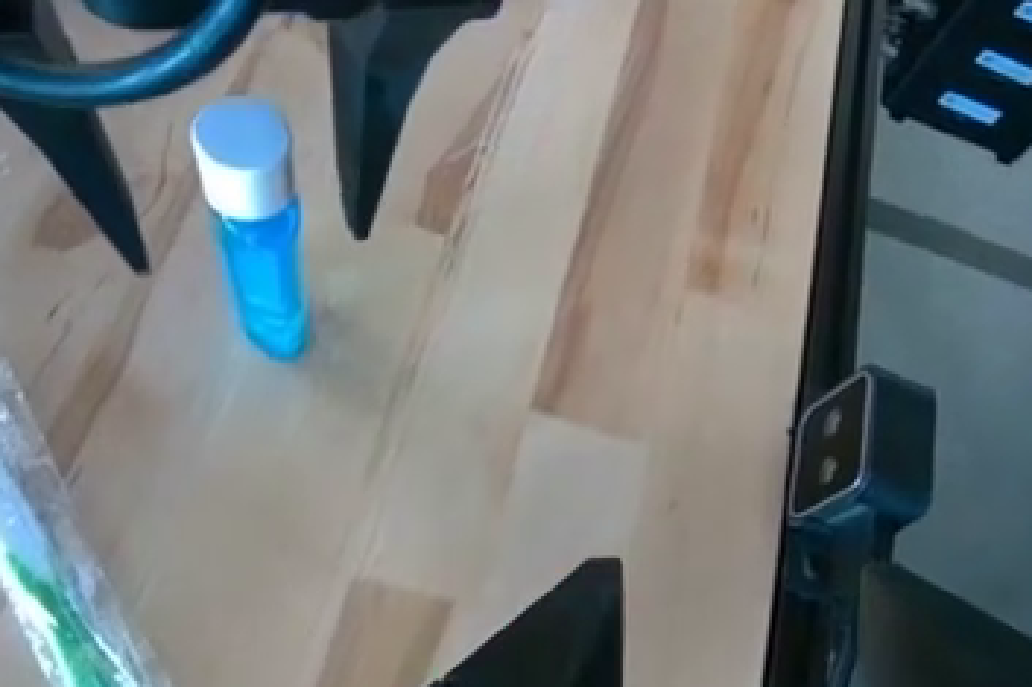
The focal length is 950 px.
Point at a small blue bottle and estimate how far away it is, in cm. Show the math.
Pixel: (238, 133)
Endpoints: (218, 237), (298, 219)
Size in pixels = √((298 - 218)² + (237 - 219)²) = 82 px
Physical size ≈ 2.1 cm
Depth = focal length · physical size / size in pixels = 950 · 2.1 / 82 = 24.3 cm
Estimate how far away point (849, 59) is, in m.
0.44
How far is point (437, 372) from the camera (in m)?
0.31
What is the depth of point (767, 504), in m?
0.33
